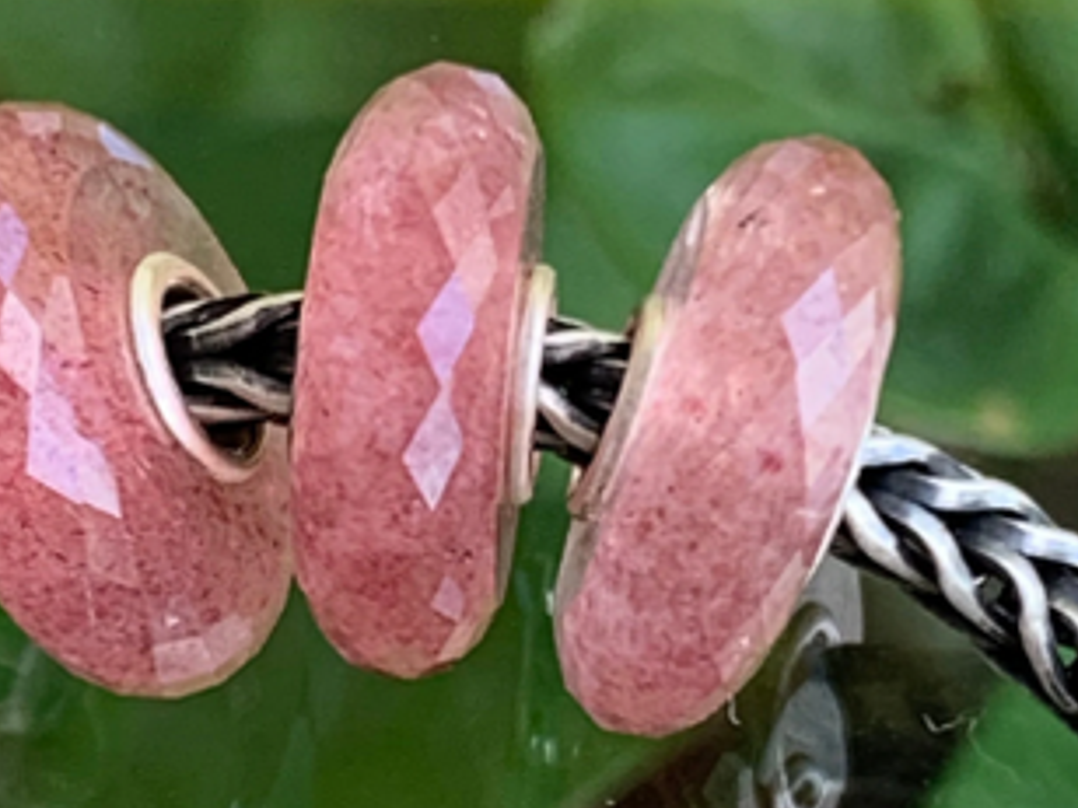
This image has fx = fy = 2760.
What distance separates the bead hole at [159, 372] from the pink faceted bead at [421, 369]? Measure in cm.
0.7 centimetres.
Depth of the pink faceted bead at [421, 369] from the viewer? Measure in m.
0.060 metres.
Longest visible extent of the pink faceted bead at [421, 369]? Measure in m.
0.013 metres.
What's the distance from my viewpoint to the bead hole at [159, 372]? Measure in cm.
6.3 centimetres.
